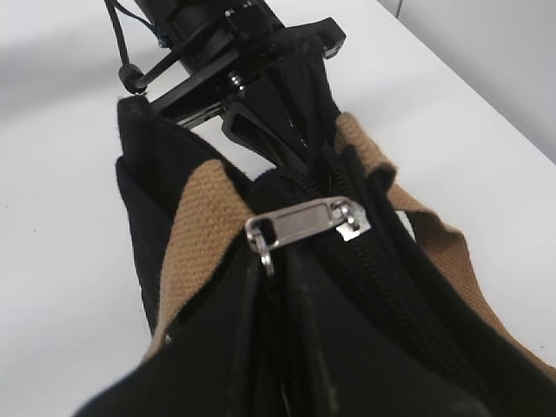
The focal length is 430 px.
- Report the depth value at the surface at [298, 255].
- It's 0.110 meters away.
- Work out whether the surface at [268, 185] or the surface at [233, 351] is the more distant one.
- I think the surface at [268, 185].
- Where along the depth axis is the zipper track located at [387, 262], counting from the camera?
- 0.112 meters, roughly.
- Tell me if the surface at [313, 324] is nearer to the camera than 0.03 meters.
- No
